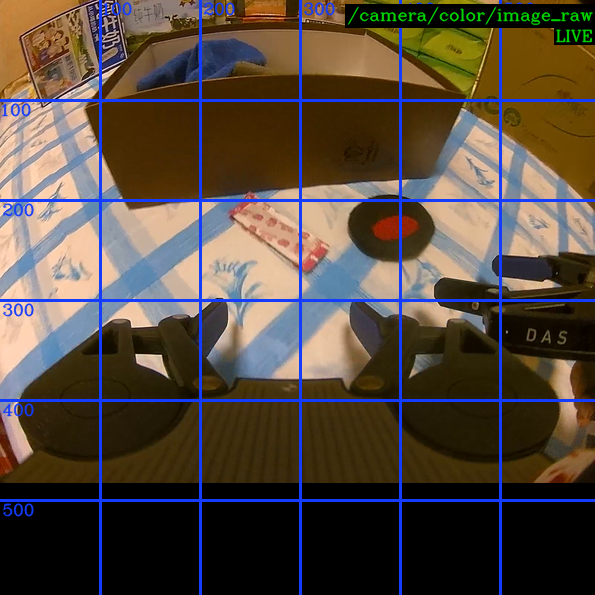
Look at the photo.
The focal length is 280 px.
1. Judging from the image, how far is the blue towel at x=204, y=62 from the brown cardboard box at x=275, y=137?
16.9 cm.
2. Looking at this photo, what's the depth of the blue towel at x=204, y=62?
27.9 cm.
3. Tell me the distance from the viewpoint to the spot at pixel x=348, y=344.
18.6 cm.
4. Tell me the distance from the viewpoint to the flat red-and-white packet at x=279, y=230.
23.5 cm.
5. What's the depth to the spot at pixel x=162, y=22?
51.3 cm.
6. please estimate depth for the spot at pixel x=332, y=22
46.7 cm.
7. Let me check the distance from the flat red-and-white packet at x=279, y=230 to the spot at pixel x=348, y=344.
10.8 cm.
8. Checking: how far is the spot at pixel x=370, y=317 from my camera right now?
10.9 cm.
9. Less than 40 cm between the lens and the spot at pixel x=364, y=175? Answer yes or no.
Yes.
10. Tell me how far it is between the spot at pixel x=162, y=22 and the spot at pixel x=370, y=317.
81.4 cm.
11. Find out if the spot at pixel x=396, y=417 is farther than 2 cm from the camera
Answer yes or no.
Yes.
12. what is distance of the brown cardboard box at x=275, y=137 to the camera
21.9 cm.
